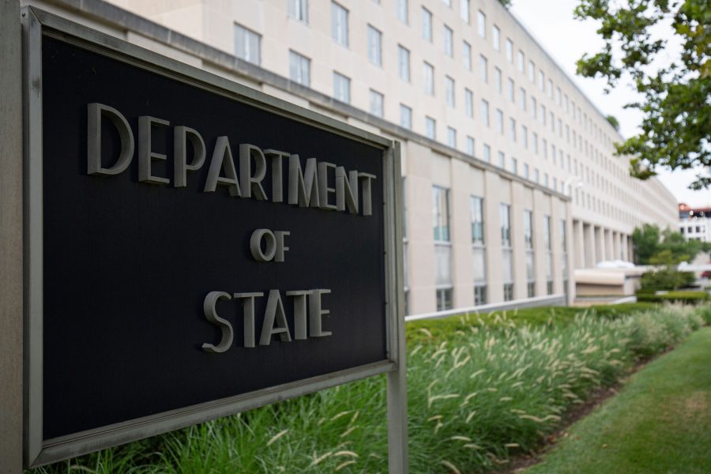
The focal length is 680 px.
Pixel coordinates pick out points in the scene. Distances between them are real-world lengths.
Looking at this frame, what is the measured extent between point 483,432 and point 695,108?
721 centimetres

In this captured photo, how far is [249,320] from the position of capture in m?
3.01

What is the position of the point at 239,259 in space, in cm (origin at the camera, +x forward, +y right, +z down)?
(304, -51, 10)

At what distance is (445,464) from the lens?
612 centimetres

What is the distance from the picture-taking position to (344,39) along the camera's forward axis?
2598cm

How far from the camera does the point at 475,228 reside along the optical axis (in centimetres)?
2678

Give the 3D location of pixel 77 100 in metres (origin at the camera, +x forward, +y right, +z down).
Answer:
(2.42, -0.98, -0.48)

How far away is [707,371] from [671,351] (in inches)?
173

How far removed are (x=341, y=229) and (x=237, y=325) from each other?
911 mm

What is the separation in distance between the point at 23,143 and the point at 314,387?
1778 millimetres

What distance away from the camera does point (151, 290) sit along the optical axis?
2631 millimetres

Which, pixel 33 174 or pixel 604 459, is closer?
pixel 33 174

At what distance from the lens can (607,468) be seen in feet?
22.1

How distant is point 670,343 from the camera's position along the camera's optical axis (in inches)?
700

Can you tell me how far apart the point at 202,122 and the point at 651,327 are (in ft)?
52.4

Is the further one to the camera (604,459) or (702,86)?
(702,86)

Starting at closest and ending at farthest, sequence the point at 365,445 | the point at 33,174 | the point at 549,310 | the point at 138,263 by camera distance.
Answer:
the point at 33,174 → the point at 138,263 → the point at 365,445 → the point at 549,310

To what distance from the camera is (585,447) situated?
7516mm

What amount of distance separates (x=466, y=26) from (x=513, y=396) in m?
32.0

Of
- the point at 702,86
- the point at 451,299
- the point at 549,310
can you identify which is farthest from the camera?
the point at 451,299

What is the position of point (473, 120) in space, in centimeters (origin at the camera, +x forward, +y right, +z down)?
(3800, 656, -647)

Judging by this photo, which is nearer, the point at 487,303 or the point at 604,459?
the point at 604,459

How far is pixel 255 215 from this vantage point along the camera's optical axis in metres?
3.13
